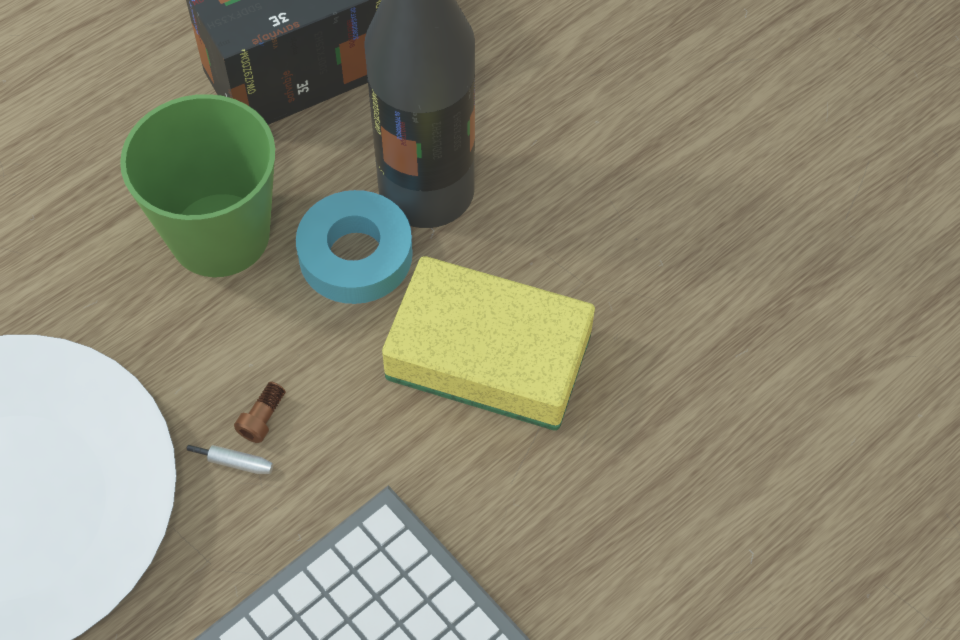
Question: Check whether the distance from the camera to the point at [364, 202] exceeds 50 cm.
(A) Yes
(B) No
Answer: (A) Yes

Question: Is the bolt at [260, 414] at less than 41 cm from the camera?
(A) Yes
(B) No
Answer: (B) No

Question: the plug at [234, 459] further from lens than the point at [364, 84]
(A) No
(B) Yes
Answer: (A) No

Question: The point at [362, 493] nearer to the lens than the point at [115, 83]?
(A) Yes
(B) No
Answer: (A) Yes

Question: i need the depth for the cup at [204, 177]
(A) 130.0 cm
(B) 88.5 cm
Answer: (B) 88.5 cm

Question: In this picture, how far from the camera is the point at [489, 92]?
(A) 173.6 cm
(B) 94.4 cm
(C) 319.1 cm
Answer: (B) 94.4 cm

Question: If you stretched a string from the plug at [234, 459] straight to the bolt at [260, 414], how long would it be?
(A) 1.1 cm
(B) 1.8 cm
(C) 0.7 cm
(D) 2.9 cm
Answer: (D) 2.9 cm

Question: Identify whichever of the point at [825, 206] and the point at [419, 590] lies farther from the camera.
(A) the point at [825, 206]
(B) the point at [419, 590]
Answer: (A) the point at [825, 206]

